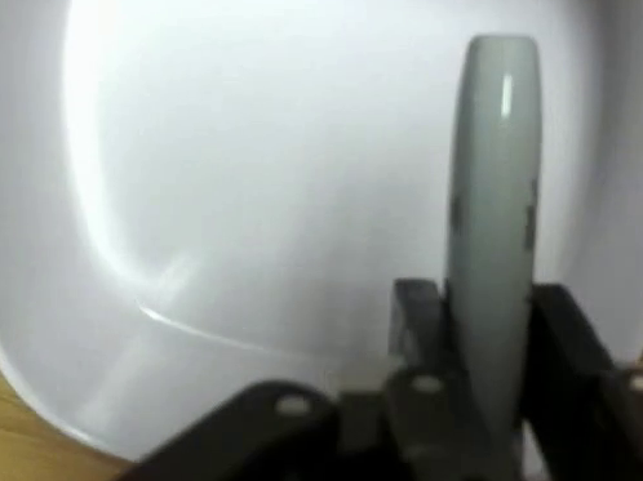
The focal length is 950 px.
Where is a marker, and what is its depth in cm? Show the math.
Position in the image: (493, 154)
Endpoints: (448, 230), (534, 235)
Span in the image = √((534 - 448)² + (235 - 230)²) = 86 px
True span ≈ 1.4 cm
Depth = focal length · true span / span in the image = 950 · 1.4 / 86 = 15.5 cm
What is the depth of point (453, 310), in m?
0.15
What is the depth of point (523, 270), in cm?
15.3
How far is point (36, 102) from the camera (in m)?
0.28
